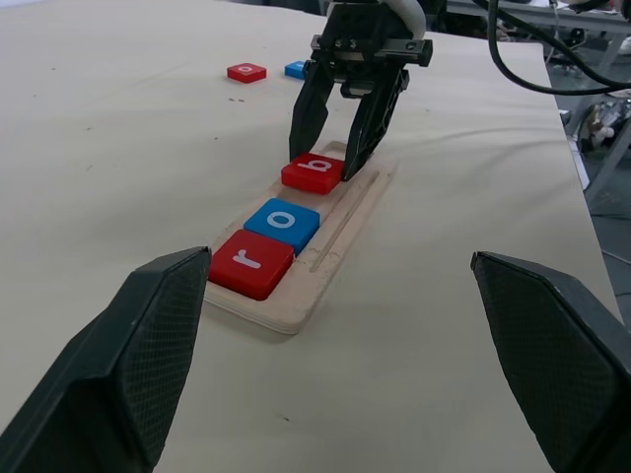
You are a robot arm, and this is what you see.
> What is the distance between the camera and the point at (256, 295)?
6.5 in
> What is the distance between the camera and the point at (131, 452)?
2.5 in
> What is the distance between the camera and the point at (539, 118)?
15.4 in
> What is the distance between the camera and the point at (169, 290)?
2.9 in
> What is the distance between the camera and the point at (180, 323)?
3.2 in
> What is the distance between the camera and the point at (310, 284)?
6.8 in
